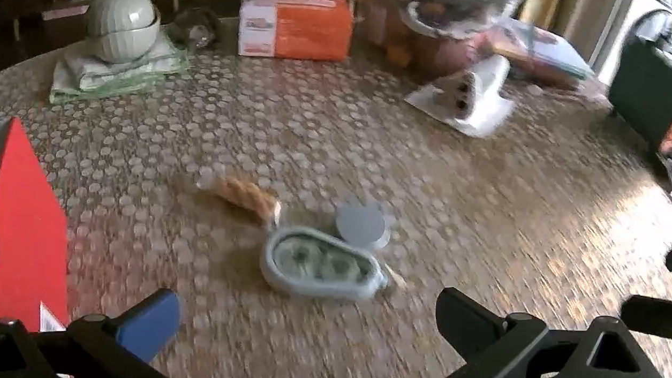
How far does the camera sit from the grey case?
about 27.0 cm
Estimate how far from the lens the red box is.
about 19.2 cm
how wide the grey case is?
about 4.6 cm
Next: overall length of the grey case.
about 8.6 cm
